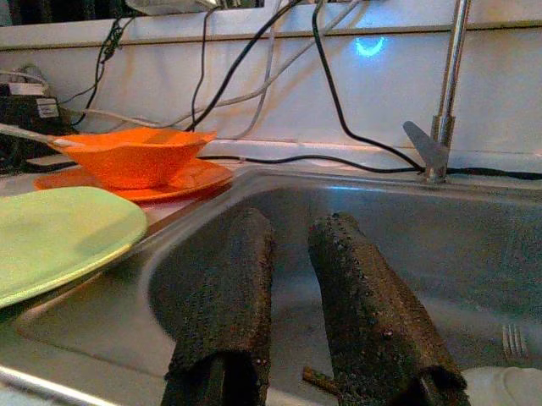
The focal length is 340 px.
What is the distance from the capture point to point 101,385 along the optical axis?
0.136 m

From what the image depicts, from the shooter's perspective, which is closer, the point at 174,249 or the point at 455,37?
the point at 174,249

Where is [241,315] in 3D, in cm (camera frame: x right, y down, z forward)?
(-0.5, 2.1, 6.0)

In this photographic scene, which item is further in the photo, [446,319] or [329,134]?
[329,134]

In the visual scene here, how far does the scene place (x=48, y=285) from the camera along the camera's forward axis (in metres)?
0.166

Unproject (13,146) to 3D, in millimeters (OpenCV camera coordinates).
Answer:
(-397, -79, 521)

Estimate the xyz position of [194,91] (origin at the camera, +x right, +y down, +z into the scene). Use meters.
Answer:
(-0.132, -0.184, 0.585)

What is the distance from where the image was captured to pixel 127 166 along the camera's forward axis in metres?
0.377

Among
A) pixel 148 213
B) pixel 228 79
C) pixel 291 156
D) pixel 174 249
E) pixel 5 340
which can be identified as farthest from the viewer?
pixel 291 156

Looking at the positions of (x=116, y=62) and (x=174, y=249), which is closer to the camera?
(x=174, y=249)

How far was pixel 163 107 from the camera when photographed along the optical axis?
2.021 feet

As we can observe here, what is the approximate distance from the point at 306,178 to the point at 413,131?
153mm

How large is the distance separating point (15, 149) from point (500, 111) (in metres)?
0.715

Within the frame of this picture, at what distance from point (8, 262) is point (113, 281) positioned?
0.081 metres

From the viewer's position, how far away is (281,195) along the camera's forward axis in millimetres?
458

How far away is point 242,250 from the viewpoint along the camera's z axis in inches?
2.99

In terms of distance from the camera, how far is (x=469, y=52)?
45.2cm

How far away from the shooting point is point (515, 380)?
0.291 meters

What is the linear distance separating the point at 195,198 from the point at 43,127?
43.8 cm

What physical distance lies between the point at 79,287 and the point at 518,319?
0.487 metres

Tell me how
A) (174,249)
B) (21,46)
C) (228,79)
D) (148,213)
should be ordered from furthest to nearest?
(21,46) > (228,79) > (148,213) > (174,249)

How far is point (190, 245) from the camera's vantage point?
0.306 metres

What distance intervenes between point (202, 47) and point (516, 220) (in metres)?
0.512
